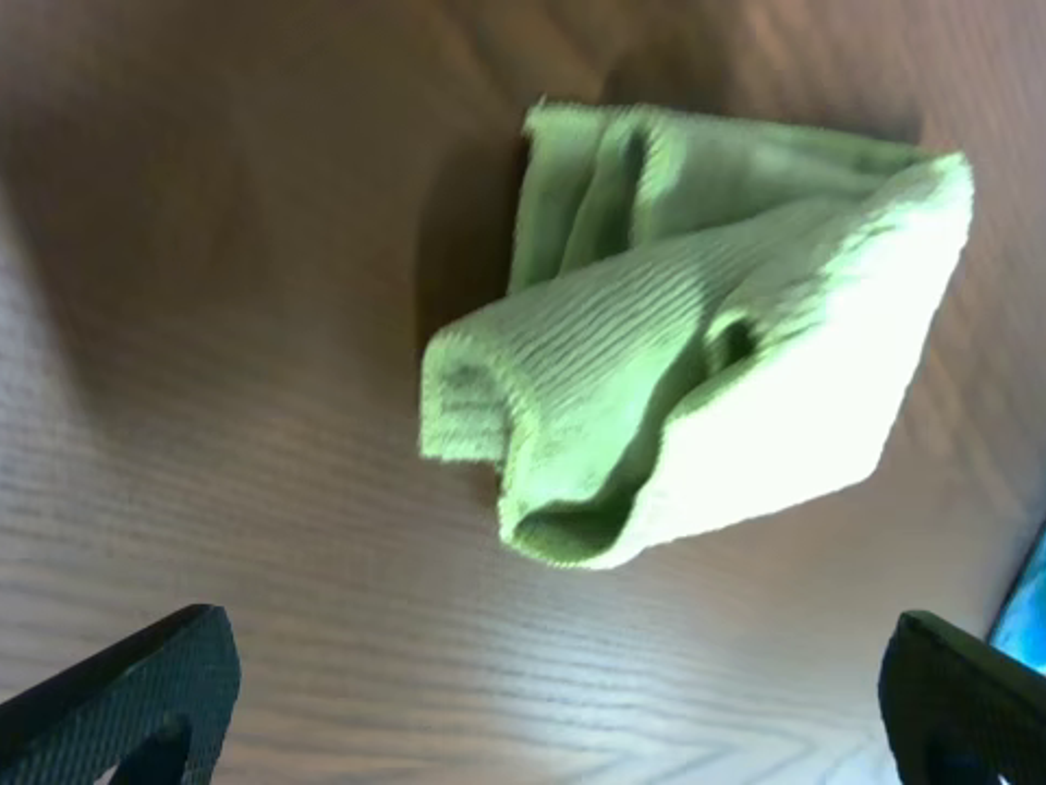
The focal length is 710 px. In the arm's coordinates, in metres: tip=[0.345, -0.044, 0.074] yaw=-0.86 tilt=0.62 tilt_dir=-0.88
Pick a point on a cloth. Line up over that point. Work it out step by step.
Cloth: pixel (698, 415)
Going straight down, the gripper lands at: (322, 401)
Gap right in the image ≈ 0.064 m
Gap up in the image ≈ 0.001 m
Image right, in the arm's axes = (cos(yaw), sin(yaw)) = (cos(-0.86), sin(-0.86)) = (0.652, -0.758)
Image up, in the arm's axes = (-sin(yaw), cos(yaw)) = (0.758, 0.652)
Move = gap right · image right + gap up · image up = 0.064 · (0.652, -0.758) + 0.001 · (0.758, 0.652) = (0.042, -0.048) m
New position = tip + move = (0.345, -0.044) + (0.042, -0.048) = (0.387, -0.092) m
Length of the move = √(0.042² + (-0.048)²) = 0.064 m
Already lined up (within 0.02 m)? 0.064 ≥ 0.02, so no
